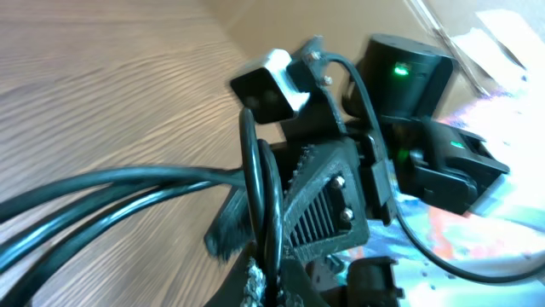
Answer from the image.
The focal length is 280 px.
Operator: Need to know the nearer one: the spot at pixel (x=488, y=269) or the spot at pixel (x=188, y=56).
Options: the spot at pixel (x=188, y=56) | the spot at pixel (x=488, y=269)
Robot: the spot at pixel (x=488, y=269)
Operator: What's the distance from my viewpoint to the spot at pixel (x=338, y=136)?
Options: 18.9 cm | 36.3 cm | 69.9 cm
Robot: 18.9 cm
Operator: Work out how far the spot at pixel (x=378, y=235) is from the spot at pixel (x=66, y=87).
Options: 100.8 cm | 220.1 cm
Robot: 100.8 cm
